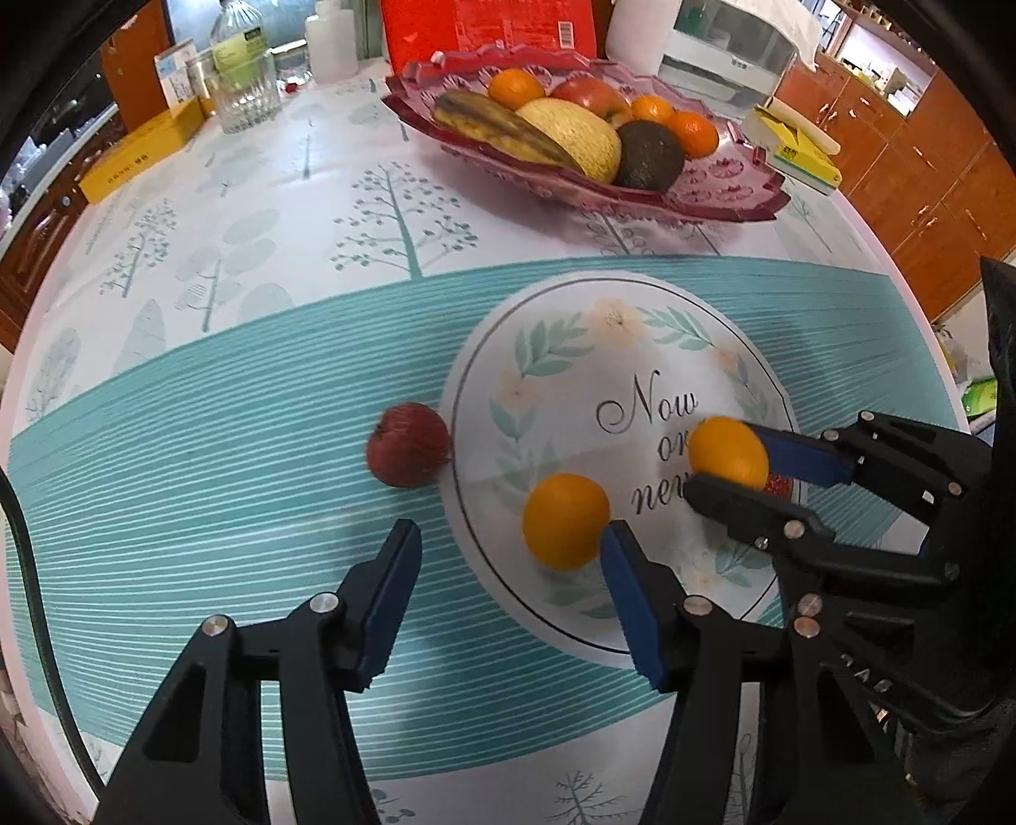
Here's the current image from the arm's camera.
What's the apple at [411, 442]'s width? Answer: Approximately 2.8 cm
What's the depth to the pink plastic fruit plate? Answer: Approximately 20.2 cm
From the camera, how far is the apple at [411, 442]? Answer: Approximately 13.2 cm
